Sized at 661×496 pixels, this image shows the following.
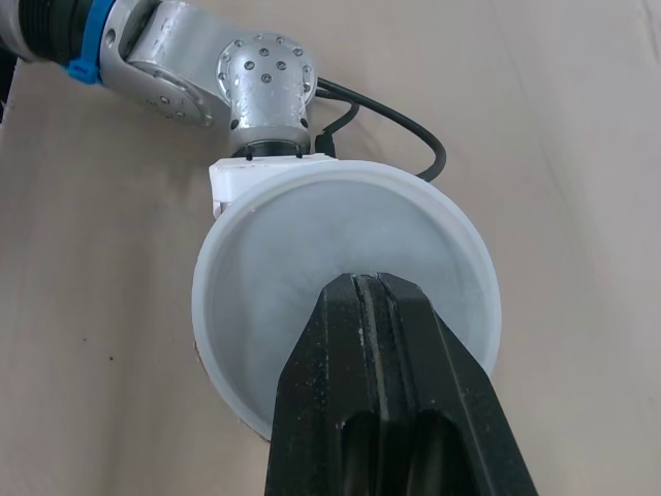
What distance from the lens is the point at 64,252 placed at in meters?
0.222

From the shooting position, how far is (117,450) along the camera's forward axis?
190mm

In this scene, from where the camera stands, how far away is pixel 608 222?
0.280 meters

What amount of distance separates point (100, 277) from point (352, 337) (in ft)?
0.660

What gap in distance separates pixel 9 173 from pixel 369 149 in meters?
0.220

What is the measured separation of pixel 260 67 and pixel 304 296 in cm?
15.2

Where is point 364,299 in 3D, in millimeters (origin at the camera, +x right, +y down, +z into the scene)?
(6, 9, 77)

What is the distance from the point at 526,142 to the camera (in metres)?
0.297

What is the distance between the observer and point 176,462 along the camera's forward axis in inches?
7.53

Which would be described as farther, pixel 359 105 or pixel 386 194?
pixel 359 105

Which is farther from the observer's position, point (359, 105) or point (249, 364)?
point (359, 105)

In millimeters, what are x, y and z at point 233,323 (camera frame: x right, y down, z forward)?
(-24, 18, 97)

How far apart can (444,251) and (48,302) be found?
21.3 centimetres

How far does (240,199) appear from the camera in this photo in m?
0.091

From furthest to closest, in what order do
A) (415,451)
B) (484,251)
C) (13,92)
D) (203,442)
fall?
(13,92) → (203,442) → (484,251) → (415,451)

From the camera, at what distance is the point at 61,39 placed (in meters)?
0.199

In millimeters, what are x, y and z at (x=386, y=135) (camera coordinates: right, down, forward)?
(37, -78, 279)

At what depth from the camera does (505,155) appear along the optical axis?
11.38 inches

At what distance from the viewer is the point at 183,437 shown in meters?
0.196

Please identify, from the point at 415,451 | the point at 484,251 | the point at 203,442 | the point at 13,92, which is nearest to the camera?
the point at 415,451

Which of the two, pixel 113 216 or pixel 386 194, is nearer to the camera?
pixel 386 194

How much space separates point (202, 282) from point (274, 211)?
0.023 metres

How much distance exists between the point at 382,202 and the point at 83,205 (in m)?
0.210
